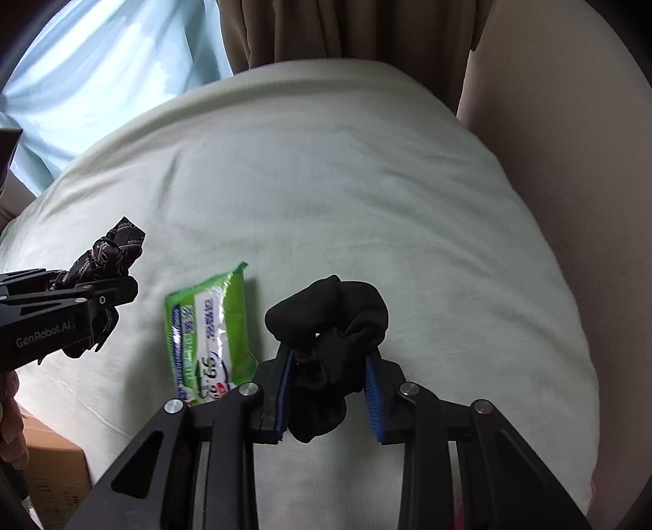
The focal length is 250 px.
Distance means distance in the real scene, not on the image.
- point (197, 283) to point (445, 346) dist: 17 cm
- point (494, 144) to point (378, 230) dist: 42 cm
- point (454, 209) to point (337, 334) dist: 14 cm
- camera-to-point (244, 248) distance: 17 cm
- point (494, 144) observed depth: 36 cm
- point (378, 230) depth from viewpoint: 17 cm
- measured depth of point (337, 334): 10 cm
